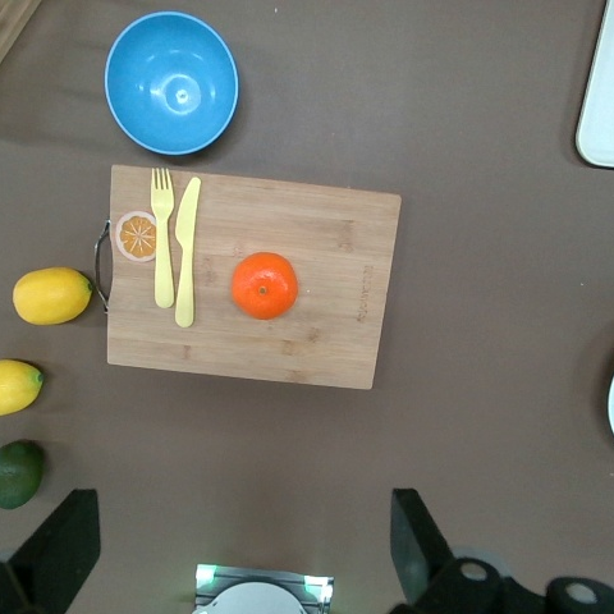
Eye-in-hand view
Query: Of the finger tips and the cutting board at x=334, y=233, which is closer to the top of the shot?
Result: The cutting board at x=334, y=233
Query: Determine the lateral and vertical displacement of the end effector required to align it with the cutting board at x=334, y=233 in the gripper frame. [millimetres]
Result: 75 millimetres right, then 117 millimetres up
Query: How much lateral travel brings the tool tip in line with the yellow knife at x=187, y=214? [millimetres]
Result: 94 millimetres left
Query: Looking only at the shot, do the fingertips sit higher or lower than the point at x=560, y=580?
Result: Higher
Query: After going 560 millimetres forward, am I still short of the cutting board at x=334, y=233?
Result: No
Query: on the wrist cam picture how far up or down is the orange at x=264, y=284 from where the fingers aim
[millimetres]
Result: 60 millimetres up
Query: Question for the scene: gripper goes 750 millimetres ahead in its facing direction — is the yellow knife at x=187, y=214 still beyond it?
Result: No
